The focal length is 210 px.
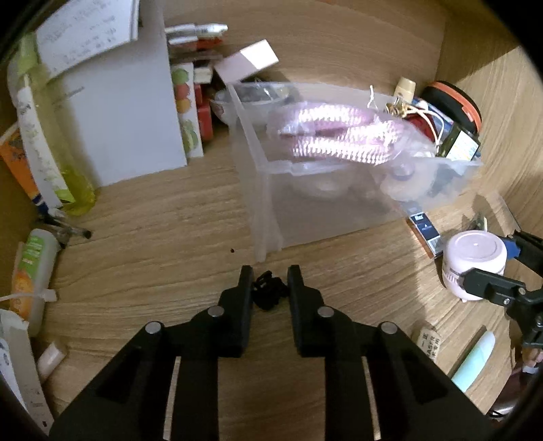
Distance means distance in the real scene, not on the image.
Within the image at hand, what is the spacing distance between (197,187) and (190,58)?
13.2 cm

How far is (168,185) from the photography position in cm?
19.1

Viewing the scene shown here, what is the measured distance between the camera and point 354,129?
0.274 feet

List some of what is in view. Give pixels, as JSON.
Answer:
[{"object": "yellow-green bottle", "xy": [68, 169]}]

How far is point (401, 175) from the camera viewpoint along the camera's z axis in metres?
0.11

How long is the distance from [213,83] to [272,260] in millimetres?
213

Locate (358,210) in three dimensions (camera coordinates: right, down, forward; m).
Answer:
(0.060, -0.006, 0.134)

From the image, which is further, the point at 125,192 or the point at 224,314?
the point at 125,192

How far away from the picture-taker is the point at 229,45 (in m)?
0.22

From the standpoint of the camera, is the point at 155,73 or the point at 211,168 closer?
the point at 155,73

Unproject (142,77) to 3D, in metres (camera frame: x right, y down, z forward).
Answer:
(-0.114, -0.125, 0.125)

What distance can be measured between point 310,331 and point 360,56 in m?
0.42

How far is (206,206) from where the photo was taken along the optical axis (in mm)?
173

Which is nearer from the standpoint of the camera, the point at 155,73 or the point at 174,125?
the point at 155,73

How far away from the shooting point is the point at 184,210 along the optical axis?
0.17 m

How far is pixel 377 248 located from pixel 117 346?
0.21m

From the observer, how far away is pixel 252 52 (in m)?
0.18

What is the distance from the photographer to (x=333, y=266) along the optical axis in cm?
14.2
